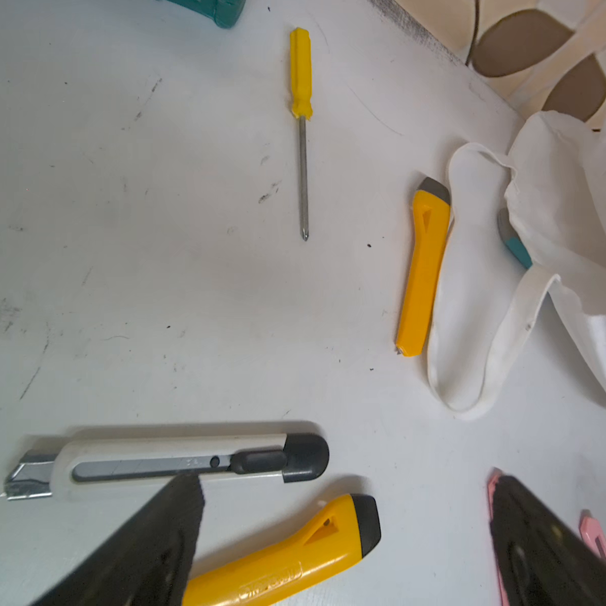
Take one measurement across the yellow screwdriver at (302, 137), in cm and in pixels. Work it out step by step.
Actual size ≈ 16.4 cm
Opposite edges: (299, 28), (305, 240)
Size in the image = √((305 - 299)² + (240 - 28)²) = 212 px
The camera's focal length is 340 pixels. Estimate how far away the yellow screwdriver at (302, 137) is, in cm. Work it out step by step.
Depth = focal length × actual size / size in the image = 340 × 16.4 / 212 = 26.3 cm
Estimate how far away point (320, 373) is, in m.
0.25
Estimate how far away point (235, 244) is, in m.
0.24
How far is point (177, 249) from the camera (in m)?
0.22
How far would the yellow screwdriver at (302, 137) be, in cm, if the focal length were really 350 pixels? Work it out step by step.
Depth = focal length × actual size / size in the image = 350 × 16.4 / 212 = 27.1 cm
